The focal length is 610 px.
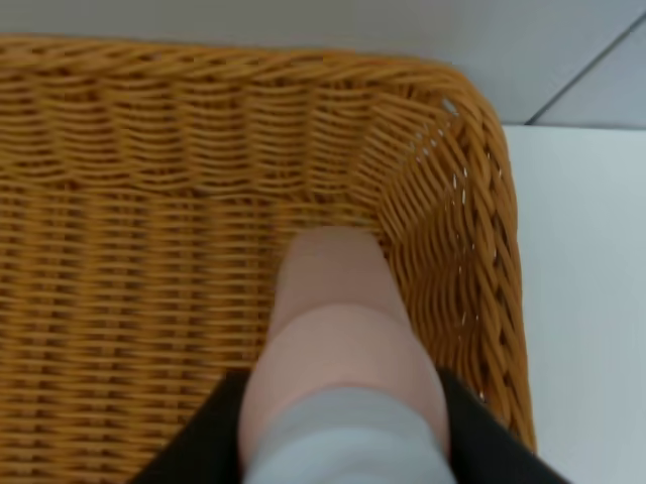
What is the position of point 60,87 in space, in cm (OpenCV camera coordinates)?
(-8.8, -5.3, 20.6)

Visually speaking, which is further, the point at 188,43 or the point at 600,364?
the point at 600,364

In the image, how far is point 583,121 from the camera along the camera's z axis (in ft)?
0.940

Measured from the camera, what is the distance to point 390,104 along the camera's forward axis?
0.216 meters

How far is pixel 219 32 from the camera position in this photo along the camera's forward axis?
211mm

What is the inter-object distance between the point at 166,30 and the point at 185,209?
0.225 feet

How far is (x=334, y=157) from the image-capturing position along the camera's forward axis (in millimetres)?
236

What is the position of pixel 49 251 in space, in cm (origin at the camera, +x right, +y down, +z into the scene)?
(-10.5, 0.2, 23.7)

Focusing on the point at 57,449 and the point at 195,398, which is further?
the point at 195,398

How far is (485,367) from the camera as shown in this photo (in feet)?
0.621

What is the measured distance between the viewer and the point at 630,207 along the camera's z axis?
0.920 feet

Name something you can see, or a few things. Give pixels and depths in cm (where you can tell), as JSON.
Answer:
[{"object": "basket", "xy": [151, 203], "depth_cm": 24.4}, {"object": "bottle", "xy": [339, 332]}]

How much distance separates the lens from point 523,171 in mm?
281

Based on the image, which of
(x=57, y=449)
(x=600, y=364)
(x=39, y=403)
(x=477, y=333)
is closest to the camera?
(x=57, y=449)

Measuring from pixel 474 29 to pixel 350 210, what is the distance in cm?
8.2

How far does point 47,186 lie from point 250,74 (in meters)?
0.099

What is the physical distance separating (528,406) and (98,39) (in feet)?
0.598

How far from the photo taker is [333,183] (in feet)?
0.809
